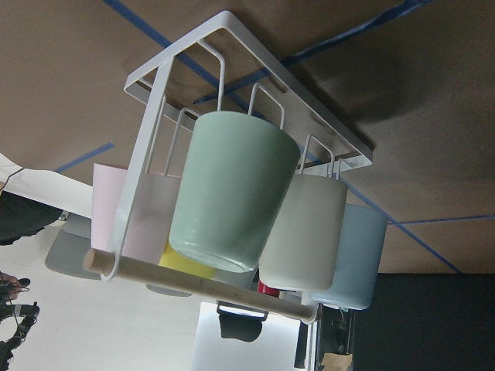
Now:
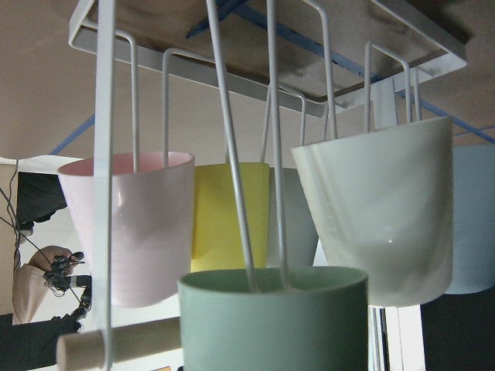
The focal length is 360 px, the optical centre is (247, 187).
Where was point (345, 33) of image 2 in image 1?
[296, 125]
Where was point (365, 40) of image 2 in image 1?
[307, 132]
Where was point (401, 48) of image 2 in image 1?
[331, 144]
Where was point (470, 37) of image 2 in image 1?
[375, 147]
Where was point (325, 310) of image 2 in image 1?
[238, 239]
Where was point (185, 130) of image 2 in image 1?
[174, 173]
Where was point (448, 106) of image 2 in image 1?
[372, 198]
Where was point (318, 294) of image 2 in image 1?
[237, 229]
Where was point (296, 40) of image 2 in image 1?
hidden
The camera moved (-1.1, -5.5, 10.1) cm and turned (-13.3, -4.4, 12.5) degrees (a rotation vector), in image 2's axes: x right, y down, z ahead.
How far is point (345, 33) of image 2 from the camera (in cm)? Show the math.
Match in image 1: (296, 125)
Lens distortion: small
Corrected for the turn = (296, 125) rotated by (13.3, 4.4, -12.5) degrees = (304, 19)
Parallax in x = 304 - 345 = -41 px
Pixels from centre = 304 - 247 = 57 px
Depth = (focal length * move right - pixels from centre * move ahead) / parallax = (360 * (-1.1) - 57 * 10.1) / (-41) = (-396 - 575.7) / (-41) = -971.7 / (-41) = 23.7 cm
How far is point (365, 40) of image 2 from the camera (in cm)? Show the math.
Match in image 1: (307, 132)
Lens distortion: small
Corrected for the turn = (307, 132) rotated by (13.3, 4.4, -12.5) degrees = (317, 24)
Parallax in x = 317 - 365 = -48 px
Pixels from centre = 317 - 247 = 70 px
Depth = (focal length * move right - pixels from centre * move ahead) / parallax = (360 * (-1.1) - 70 * 10.1) / (-48) = (-396 - 707) / (-48) = -1103 / (-48) = 23.0 cm
